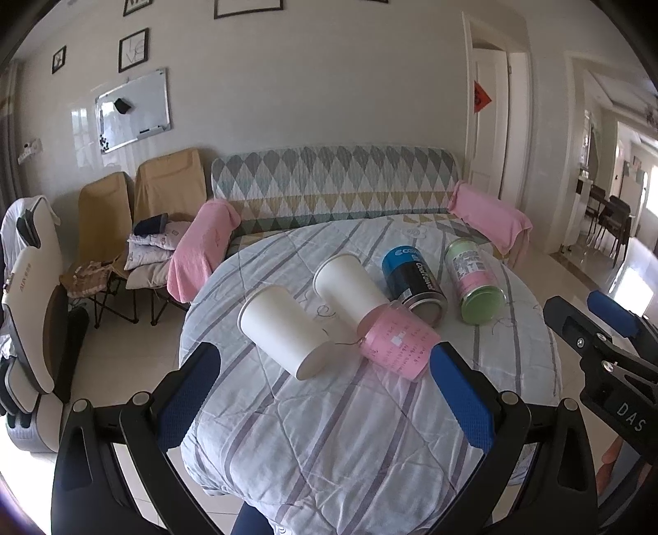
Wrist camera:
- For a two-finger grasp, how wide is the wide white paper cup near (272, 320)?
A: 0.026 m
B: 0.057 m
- B
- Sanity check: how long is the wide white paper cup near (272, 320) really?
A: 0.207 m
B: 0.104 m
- B
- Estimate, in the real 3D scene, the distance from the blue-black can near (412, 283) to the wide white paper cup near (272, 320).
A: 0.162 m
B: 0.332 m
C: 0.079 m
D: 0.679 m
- A
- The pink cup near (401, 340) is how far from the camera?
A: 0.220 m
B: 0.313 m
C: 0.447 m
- A
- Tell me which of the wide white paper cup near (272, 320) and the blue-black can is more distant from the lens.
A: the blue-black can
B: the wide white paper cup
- A
